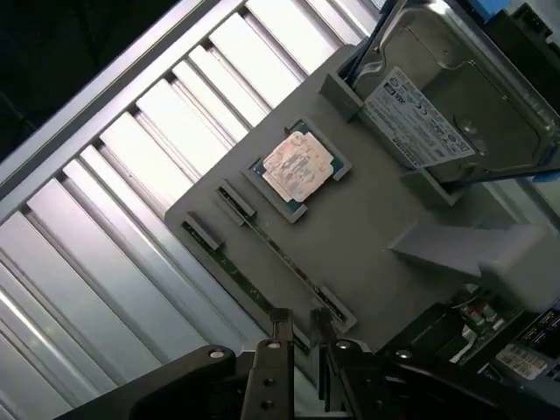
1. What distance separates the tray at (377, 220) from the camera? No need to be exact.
About 27 centimeters.
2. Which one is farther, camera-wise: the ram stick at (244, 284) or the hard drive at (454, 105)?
The ram stick is further.
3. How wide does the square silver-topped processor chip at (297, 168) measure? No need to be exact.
Just about 5 centimeters.
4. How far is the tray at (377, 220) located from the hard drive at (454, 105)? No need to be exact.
Around 12 centimeters.
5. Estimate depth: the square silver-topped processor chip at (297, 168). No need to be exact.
The square silver-topped processor chip at (297, 168) sits about 26 centimeters away.
